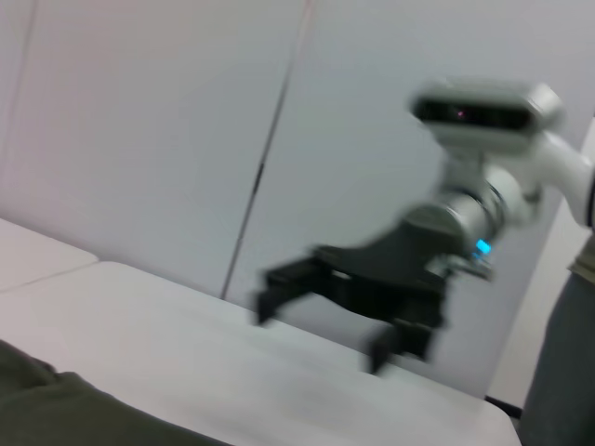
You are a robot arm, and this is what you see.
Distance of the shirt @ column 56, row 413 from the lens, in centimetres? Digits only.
42.2

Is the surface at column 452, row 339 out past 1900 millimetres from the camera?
No

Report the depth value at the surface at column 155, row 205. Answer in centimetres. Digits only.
81.0

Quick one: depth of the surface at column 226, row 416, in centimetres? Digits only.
50.3

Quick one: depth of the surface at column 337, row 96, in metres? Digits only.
0.752

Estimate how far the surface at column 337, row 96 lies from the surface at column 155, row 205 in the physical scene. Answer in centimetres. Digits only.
29.8

